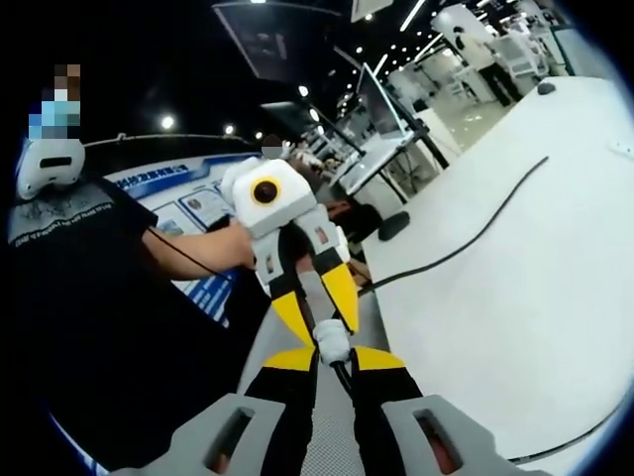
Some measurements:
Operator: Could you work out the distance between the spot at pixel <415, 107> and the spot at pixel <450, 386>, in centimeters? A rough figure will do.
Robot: Approximately 553 centimeters.
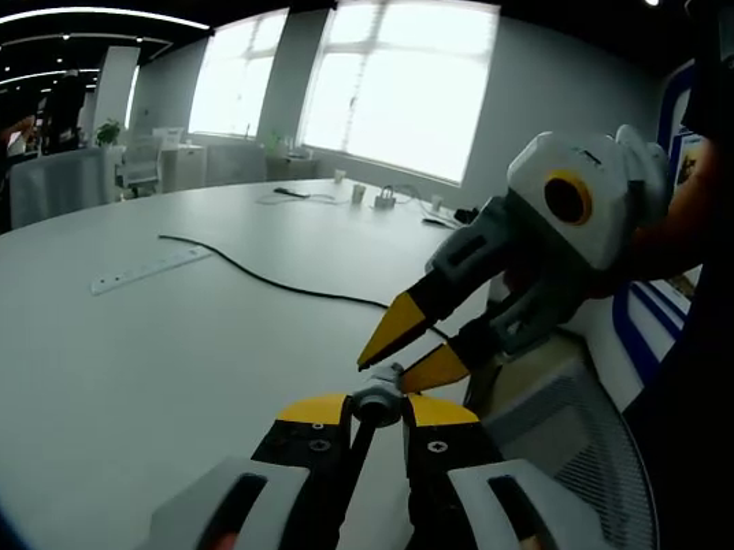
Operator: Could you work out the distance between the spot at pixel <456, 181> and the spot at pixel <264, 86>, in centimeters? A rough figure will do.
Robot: Approximately 273 centimeters.
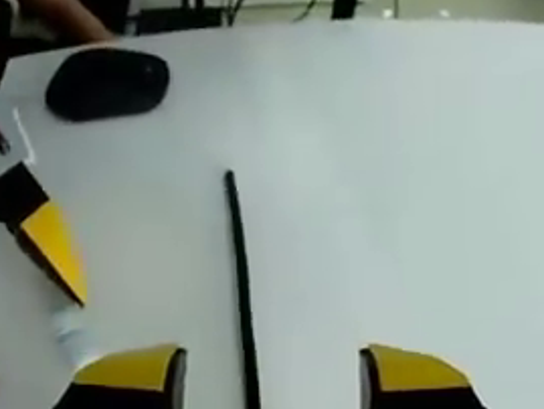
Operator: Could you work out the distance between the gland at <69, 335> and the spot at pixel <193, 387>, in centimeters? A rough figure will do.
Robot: Approximately 7 centimeters.
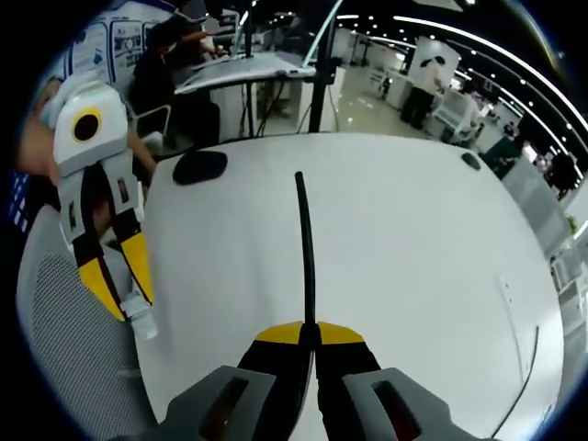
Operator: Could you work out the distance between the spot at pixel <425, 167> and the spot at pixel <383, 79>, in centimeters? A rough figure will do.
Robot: Approximately 405 centimeters.
